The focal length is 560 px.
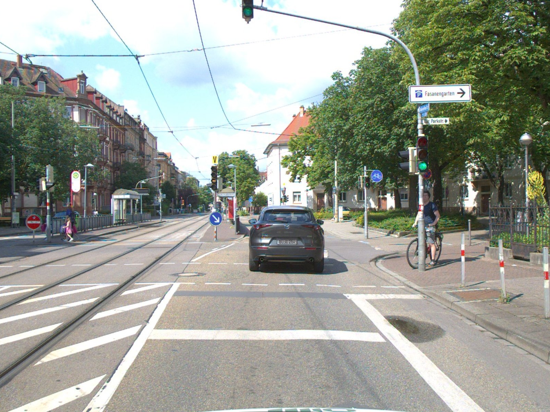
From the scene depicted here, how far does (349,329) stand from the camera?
709 cm

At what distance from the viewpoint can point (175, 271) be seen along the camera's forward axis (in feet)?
42.9

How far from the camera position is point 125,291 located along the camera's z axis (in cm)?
1002

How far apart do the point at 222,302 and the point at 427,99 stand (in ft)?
24.3

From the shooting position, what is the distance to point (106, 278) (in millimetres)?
11898

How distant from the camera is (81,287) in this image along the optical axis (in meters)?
10.6

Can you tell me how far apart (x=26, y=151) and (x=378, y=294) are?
133 feet

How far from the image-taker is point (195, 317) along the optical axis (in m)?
7.58

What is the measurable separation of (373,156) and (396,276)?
68.8 ft

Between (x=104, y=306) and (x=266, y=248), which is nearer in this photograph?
(x=104, y=306)

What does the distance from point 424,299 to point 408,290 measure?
3.90 feet

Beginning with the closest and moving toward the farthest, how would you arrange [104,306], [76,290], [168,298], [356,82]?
[104,306] < [168,298] < [76,290] < [356,82]

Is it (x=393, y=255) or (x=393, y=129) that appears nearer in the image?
(x=393, y=255)

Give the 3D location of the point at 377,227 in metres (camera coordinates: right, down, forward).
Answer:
(6.05, 1.20, 32.76)

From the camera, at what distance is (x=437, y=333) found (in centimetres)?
684

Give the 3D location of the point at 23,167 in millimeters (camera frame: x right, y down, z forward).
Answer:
(-22346, -3251, 49582)

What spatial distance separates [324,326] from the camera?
7.13 metres

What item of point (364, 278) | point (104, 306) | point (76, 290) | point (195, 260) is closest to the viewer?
point (104, 306)

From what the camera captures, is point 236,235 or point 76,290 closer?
point 76,290

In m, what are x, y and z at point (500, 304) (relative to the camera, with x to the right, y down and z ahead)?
(3.37, 1.40, 8.26)

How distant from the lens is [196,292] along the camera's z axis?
378 inches

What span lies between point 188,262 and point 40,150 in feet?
134

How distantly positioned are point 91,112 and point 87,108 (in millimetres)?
2324
